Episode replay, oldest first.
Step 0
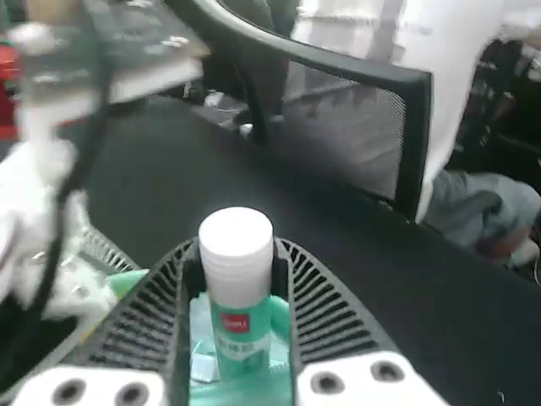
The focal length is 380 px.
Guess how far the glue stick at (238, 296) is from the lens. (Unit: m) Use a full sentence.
The range from the camera to the glue stick at (238, 296) is 0.120 meters.
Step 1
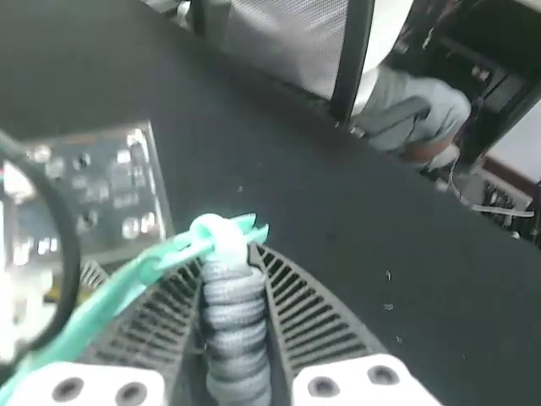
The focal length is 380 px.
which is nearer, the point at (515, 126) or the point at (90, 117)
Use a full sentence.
Between the point at (515, 126) and the point at (90, 117), the lens is nearest to the point at (90, 117).
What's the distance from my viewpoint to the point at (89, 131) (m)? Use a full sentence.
The z-distance from the camera to the point at (89, 131) is 0.423 meters.
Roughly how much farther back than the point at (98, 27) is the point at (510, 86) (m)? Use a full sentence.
The depth of the point at (510, 86) exceeds that of the point at (98, 27) by 0.947 meters.
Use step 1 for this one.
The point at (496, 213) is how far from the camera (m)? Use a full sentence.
The range from the camera to the point at (496, 213) is 1.524 meters.
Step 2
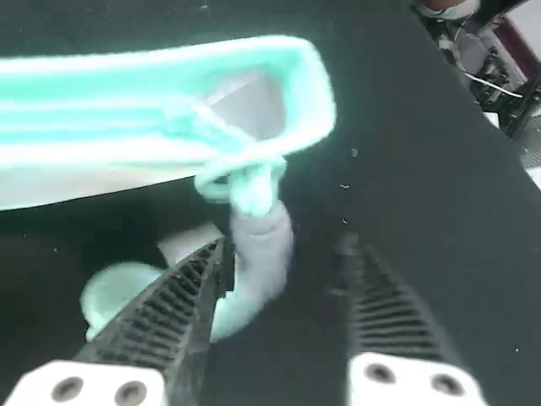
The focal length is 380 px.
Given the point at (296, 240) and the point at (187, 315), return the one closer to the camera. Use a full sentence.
In the depth comparison of the point at (296, 240) and the point at (187, 315), the closer one is the point at (187, 315).
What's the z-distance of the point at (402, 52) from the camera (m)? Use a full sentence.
The camera is separated from the point at (402, 52) by 0.388 meters.
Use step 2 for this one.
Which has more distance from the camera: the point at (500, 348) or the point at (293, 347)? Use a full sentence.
Looking at the point at (293, 347) and the point at (500, 348), the one further back is the point at (500, 348).
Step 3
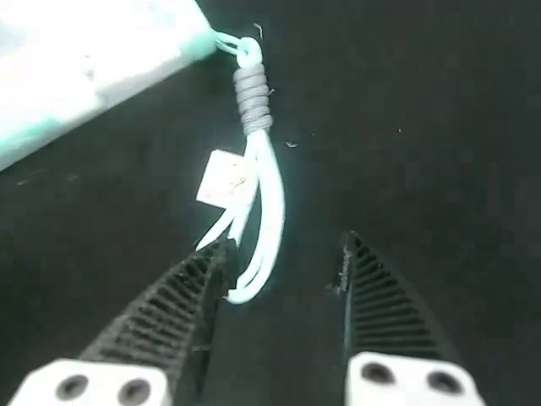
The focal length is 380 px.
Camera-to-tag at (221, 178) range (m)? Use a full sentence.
From the look of it, the tag at (221, 178) is 0.216 meters from the camera.
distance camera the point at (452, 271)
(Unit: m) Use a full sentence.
Along the camera's viewing axis, the point at (452, 271) is 0.232 meters out.
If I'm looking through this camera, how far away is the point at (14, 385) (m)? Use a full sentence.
The depth of the point at (14, 385) is 0.202 meters.
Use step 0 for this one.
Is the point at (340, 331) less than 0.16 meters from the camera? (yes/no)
Yes.
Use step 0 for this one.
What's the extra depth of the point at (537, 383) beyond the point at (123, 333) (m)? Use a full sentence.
Along the optical axis, the point at (537, 383) is offset behind the point at (123, 333) by 0.247 meters.
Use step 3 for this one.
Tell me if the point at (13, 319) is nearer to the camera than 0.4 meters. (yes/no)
Yes.
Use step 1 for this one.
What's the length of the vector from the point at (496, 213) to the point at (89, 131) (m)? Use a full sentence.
The actual distance between the point at (496, 213) and the point at (89, 131) is close to 1.565 meters.
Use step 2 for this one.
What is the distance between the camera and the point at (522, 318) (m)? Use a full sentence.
From the lens, the point at (522, 318) is about 0.387 meters away.
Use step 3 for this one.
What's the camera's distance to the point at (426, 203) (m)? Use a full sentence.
The point at (426, 203) lies at roughly 0.231 meters from the camera.
